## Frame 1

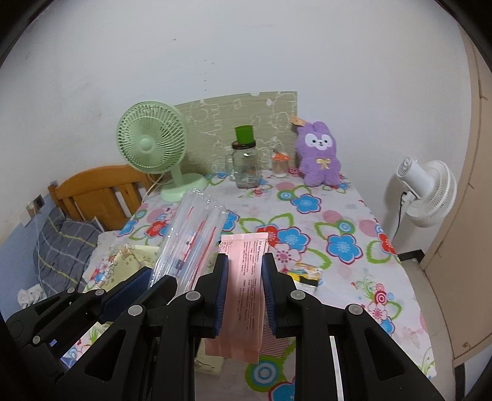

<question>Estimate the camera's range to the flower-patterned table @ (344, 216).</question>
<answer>~0.423 m</answer>
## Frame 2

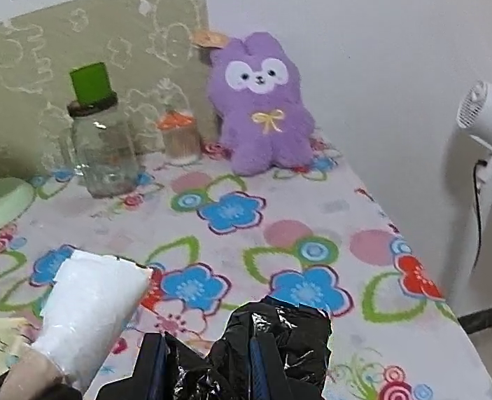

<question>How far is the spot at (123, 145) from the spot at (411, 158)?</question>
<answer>~0.549 m</answer>
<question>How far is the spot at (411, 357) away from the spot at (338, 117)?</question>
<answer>~0.514 m</answer>
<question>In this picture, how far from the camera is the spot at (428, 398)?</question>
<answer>~0.277 m</answer>
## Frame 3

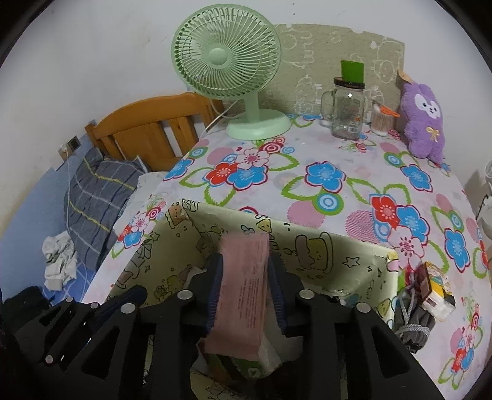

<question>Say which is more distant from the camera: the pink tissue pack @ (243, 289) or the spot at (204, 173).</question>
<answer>The spot at (204, 173)</answer>
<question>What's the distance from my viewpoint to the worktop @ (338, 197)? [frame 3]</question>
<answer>~0.267 m</answer>
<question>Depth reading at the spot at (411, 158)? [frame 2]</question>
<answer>~0.812 m</answer>
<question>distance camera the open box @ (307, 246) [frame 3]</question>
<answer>~0.133 m</answer>
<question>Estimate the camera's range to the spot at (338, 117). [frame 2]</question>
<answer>~0.750 m</answer>
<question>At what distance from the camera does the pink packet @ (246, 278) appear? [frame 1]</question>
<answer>~0.121 m</answer>
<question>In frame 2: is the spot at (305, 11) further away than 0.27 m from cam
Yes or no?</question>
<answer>Yes</answer>
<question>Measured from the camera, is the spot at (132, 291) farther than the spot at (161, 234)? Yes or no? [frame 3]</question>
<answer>No</answer>
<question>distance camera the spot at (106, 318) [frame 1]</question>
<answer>~0.081 m</answer>
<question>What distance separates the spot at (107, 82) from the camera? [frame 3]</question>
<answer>~0.559 m</answer>
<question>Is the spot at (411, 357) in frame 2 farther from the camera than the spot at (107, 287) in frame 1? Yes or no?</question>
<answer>Yes</answer>
